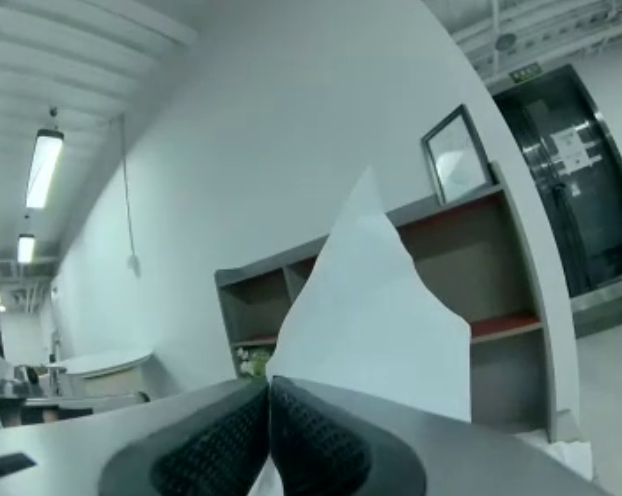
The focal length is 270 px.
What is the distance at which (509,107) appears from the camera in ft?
7.729

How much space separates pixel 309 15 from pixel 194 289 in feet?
4.159

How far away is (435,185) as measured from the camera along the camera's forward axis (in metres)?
0.642

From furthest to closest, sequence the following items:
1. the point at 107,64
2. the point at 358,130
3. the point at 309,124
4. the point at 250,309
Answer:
the point at 107,64, the point at 250,309, the point at 309,124, the point at 358,130

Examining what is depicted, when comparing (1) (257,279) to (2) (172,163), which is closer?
(1) (257,279)

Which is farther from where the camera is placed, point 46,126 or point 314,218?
point 46,126

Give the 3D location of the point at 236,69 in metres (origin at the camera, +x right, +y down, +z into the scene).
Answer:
(-0.313, -0.797, 1.030)

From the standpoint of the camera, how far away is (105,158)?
187.7 centimetres

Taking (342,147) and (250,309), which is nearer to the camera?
(342,147)

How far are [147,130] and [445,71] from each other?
1.670m

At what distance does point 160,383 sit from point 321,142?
1.614m

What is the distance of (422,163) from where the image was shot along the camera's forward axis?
669 millimetres

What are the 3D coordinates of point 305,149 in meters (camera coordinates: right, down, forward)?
(-0.013, -0.323, 0.849)

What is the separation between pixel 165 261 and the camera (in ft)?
4.307

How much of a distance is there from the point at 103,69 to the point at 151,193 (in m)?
0.996

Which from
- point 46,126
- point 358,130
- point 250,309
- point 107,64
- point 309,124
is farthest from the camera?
point 46,126

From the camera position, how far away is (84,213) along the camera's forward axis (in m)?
2.215

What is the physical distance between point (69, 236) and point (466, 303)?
392.8cm

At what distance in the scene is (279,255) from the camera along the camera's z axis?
0.896 m

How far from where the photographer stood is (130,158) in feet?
5.200

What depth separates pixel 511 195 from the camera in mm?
467

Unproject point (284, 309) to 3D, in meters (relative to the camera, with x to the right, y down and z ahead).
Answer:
(-0.088, 0.207, 0.887)

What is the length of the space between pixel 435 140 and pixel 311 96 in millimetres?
446
